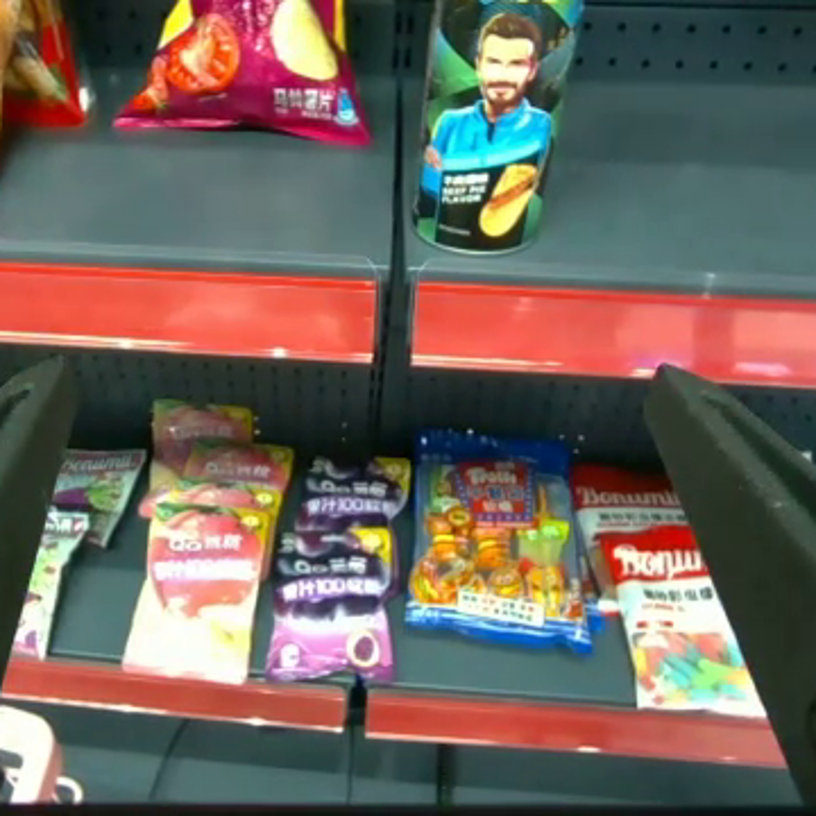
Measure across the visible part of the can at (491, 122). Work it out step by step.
Actual span ≈ 6.1 cm
Endpoints: (424, 115), (557, 130)
Span in the image = √((557 - 424)² + (130 - 115)²) = 134 px
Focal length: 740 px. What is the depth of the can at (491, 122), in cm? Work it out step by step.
Distance = focal length × actual span / span in the image = 740 × 6.1 / 134 = 33.7 cm
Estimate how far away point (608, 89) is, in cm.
54.9
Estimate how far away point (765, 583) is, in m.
0.093
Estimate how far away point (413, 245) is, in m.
0.376
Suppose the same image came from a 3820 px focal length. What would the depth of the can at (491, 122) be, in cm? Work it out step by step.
Distance = focal length × actual span / span in the image = 3820 × 6.1 / 134 = 173.9 cm
